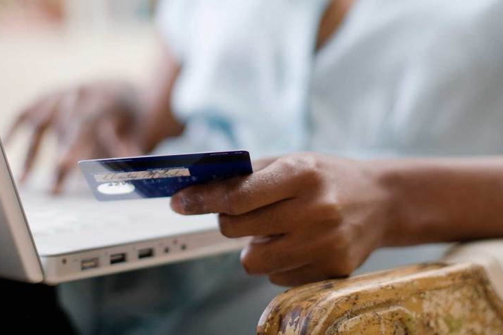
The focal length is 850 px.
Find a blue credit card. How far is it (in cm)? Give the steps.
Location: (161, 173)
Opposite edges: (86, 180), (251, 163)
Size in pixels = √((251 − 86)² + (180 − 163)²) = 166 px
Real size ≈ 8.2 cm
Distance = focal length × real size ÷ size in pixels = 850 × 8.2 ÷ 166 = 42.0 cm
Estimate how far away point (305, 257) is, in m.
0.471
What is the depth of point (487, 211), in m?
0.526
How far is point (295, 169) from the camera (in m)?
0.452
